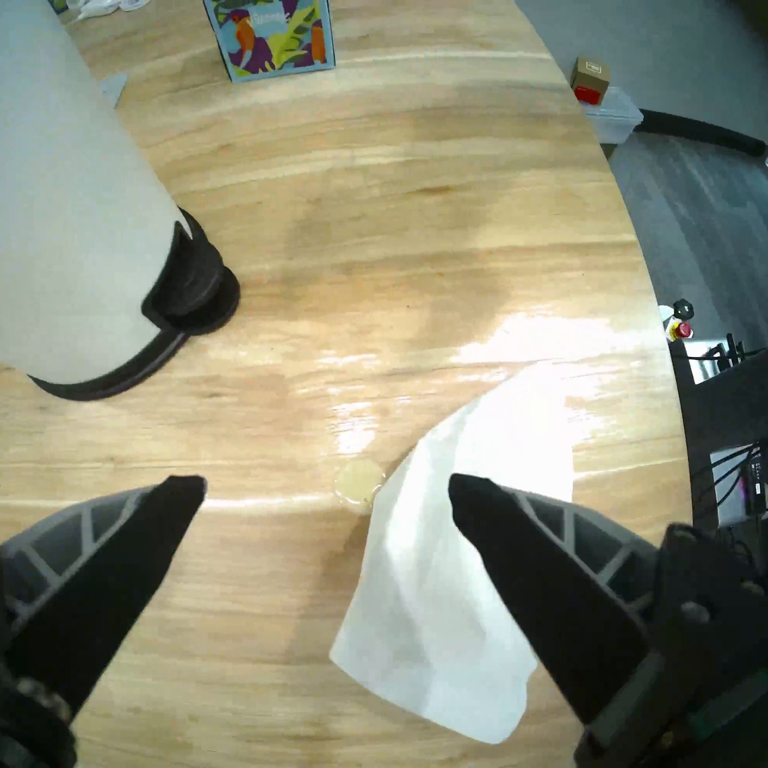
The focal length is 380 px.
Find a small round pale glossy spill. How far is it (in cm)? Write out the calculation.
Location: (360, 478)
Edges: (348, 502), (369, 459)
Size in the image = √((369 - 348)² + (502 - 459)²) = 48 px
Actual size ≈ 2.9 cm
Depth = focal length × actual size / size in the image = 380 × 2.9 / 48 = 23.0 cm
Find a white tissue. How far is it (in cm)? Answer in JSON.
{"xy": [436, 649], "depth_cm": 17.6}
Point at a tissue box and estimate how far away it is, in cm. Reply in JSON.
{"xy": [267, 38], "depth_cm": 31.8}
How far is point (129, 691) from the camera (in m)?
0.199
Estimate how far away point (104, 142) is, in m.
0.168
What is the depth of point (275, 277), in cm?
27.8
